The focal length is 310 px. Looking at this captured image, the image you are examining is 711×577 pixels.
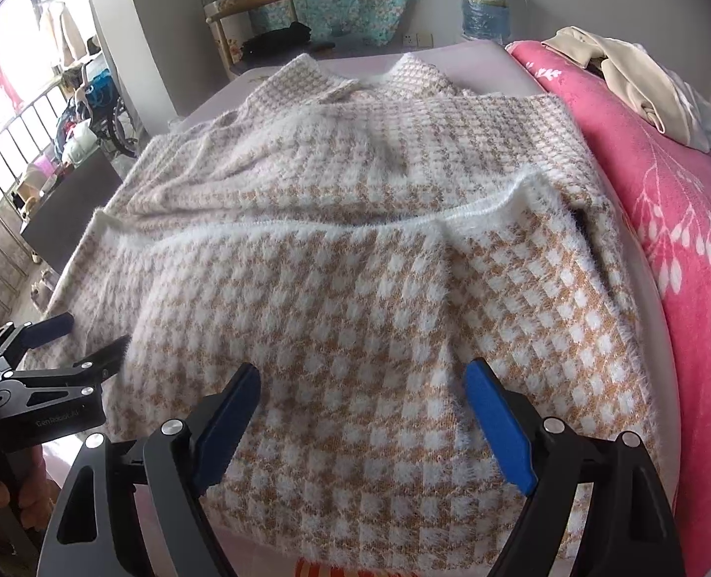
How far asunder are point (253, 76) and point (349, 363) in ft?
2.068

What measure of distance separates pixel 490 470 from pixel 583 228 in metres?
0.134

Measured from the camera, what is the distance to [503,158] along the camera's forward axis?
17.8 cm

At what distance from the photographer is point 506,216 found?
127 mm

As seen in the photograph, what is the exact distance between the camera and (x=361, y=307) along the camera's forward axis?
5.17 inches

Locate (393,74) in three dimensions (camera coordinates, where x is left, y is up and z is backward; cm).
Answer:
(-4.5, 26.1, -30.3)

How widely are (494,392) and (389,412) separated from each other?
4.3 cm

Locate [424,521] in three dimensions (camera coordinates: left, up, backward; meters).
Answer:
(-0.024, -0.084, -0.083)

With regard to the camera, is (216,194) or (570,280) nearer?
(570,280)

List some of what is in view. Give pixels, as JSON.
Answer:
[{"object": "chair", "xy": [252, 7]}, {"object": "water bottle", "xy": [485, 7]}, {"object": "blanket", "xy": [699, 236]}]

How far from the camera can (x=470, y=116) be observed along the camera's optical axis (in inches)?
7.91

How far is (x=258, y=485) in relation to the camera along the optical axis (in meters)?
0.098

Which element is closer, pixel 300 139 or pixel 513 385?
pixel 513 385

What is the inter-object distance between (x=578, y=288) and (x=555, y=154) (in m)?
0.114

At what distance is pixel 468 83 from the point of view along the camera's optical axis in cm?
30.5

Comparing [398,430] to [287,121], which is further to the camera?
[287,121]

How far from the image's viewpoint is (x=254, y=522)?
9.1 cm

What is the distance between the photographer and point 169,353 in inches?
4.91
